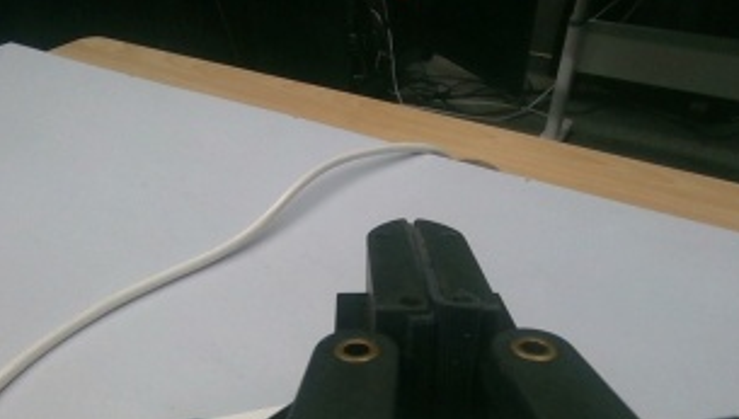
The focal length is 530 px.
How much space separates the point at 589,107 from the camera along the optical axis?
1.806 metres

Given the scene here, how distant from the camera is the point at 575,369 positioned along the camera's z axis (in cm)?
6.5

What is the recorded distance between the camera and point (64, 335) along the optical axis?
0.257 m

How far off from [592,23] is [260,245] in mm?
1500

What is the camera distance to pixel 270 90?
0.529 meters

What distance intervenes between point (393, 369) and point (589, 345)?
225 mm

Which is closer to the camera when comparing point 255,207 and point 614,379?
point 614,379

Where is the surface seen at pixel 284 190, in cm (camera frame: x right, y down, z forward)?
(-5.9, -1.3, 36.4)

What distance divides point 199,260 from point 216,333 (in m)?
0.053

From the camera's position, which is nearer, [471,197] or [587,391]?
[587,391]

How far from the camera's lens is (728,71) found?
1410mm

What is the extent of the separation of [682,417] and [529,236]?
127 millimetres

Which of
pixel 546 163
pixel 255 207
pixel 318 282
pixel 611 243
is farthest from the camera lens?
pixel 546 163

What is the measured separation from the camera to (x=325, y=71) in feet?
5.663

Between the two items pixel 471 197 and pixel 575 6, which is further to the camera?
pixel 575 6

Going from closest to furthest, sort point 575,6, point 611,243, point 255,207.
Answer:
point 611,243, point 255,207, point 575,6

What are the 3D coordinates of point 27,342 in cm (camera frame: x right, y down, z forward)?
(-17.2, 6.7, 25.6)

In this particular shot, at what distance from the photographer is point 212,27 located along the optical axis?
157.7 centimetres

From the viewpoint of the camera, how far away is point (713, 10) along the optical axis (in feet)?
5.151

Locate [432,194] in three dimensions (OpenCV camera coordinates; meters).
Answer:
(0.042, -0.010, 0.360)

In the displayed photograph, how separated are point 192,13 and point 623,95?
1.382 meters

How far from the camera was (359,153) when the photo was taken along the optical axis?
1.242ft

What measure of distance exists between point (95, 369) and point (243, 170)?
0.180 m
